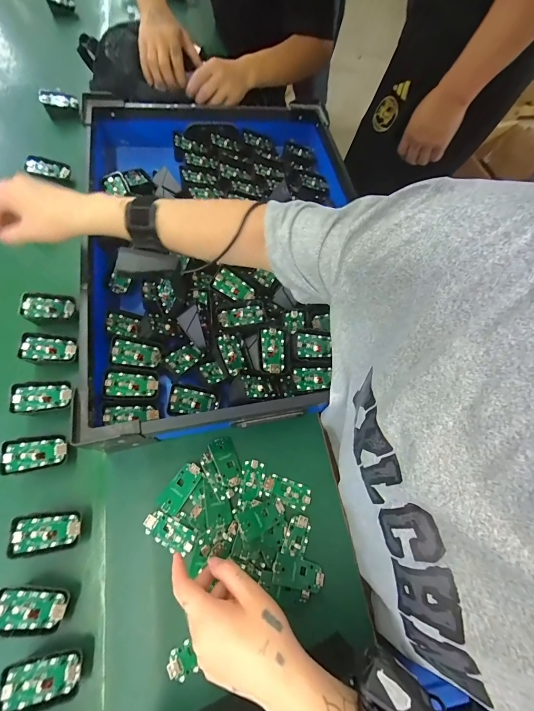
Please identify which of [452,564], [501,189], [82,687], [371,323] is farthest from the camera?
[82,687]

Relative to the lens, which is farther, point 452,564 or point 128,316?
point 128,316

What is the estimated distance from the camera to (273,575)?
37.4 centimetres

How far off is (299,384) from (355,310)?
140 mm

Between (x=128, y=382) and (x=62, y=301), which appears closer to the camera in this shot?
(x=128, y=382)

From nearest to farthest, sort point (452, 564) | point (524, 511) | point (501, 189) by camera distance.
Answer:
1. point (524, 511)
2. point (501, 189)
3. point (452, 564)

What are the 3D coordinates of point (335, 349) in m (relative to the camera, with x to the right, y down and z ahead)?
(0.077, -0.006, 0.354)

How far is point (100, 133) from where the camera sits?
0.608 metres

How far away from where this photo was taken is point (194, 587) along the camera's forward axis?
0.977 feet

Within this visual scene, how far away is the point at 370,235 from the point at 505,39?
0.483 metres

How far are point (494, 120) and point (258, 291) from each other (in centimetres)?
69.6

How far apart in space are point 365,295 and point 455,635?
26.4 centimetres

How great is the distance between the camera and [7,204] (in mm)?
355

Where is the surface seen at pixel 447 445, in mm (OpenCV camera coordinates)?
(127, 63, 223)

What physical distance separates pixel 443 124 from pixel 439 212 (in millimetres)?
655

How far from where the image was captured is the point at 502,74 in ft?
1.754

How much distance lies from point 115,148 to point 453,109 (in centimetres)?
68.8

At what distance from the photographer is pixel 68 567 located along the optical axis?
0.384 meters

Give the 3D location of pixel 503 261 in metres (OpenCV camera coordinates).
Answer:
(0.141, -0.056, 0.189)

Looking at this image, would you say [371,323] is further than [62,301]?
No

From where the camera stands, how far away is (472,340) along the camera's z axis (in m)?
0.205

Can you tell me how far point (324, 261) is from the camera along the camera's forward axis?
0.303 meters

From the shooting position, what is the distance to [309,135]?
67.7 cm
